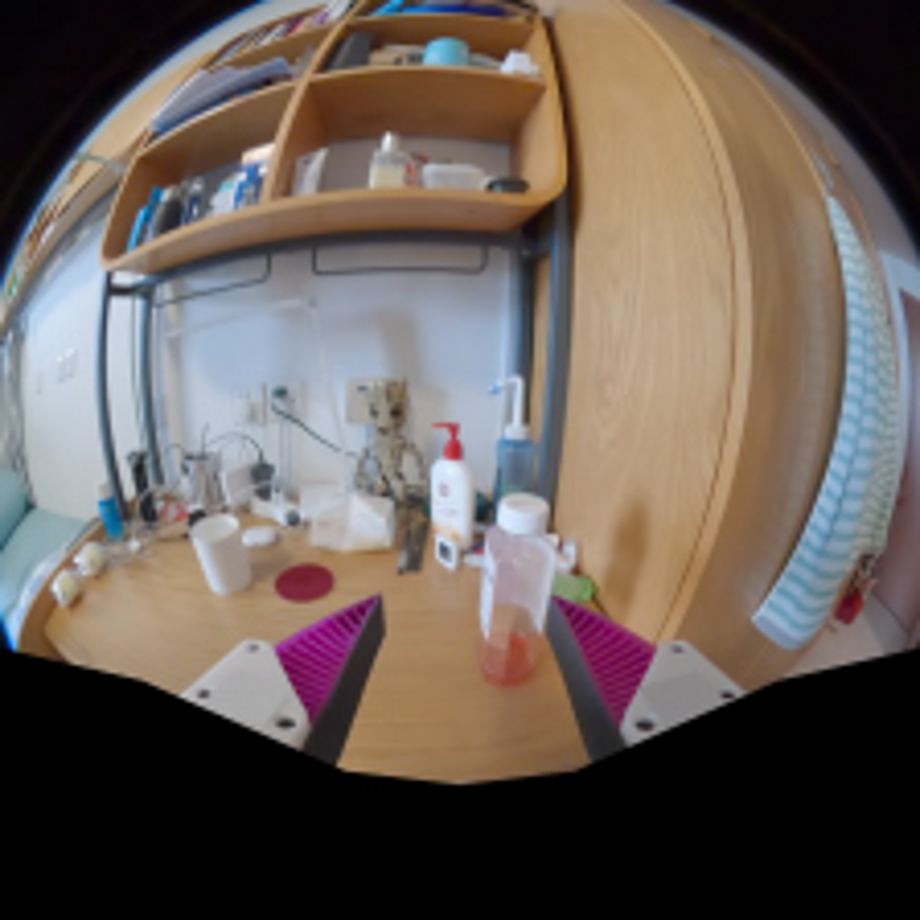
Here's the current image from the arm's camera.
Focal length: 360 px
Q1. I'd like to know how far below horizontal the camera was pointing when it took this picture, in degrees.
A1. 19

